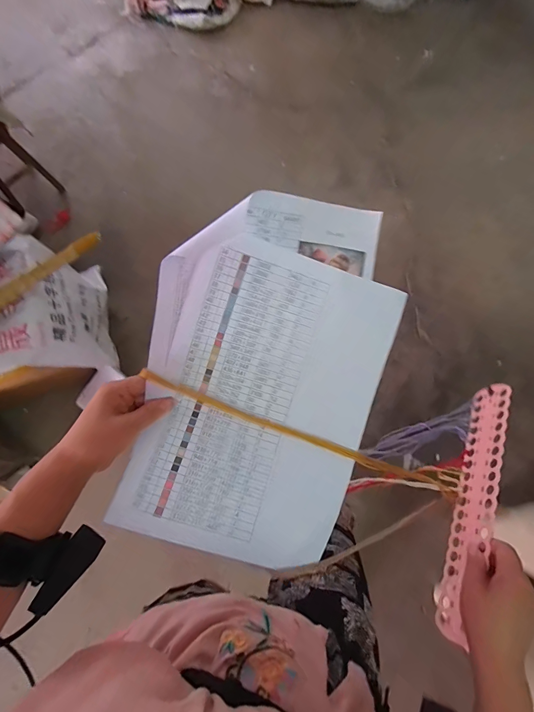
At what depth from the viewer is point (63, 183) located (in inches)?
71.63

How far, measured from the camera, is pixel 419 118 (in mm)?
1574

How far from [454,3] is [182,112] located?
1.46 metres

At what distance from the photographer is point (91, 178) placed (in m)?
1.81

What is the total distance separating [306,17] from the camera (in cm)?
187.0

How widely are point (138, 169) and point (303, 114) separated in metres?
0.85

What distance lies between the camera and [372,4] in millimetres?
1759

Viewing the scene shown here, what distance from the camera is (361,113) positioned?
64.96 inches

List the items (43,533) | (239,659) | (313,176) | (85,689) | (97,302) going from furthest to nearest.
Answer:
(313,176)
(97,302)
(239,659)
(43,533)
(85,689)

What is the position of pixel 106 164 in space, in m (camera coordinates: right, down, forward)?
(-0.817, -0.970, 1.790)

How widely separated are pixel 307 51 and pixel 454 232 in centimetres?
128.4

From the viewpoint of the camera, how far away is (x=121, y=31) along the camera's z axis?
1902 mm

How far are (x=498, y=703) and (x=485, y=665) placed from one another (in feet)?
0.08

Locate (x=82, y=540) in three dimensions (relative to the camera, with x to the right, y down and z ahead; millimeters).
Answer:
(-173, 172, 330)

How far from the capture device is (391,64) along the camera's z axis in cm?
167.0

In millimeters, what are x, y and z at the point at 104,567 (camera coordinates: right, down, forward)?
(-462, 599, 1000)

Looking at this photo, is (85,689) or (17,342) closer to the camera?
(85,689)

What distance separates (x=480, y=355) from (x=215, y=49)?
2046mm

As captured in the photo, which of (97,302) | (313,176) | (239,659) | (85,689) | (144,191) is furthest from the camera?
(144,191)

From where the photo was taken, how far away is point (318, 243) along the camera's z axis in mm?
352

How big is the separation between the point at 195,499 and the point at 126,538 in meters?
0.88

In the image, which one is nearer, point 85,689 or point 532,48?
point 85,689

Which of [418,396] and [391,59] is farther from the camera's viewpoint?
[391,59]
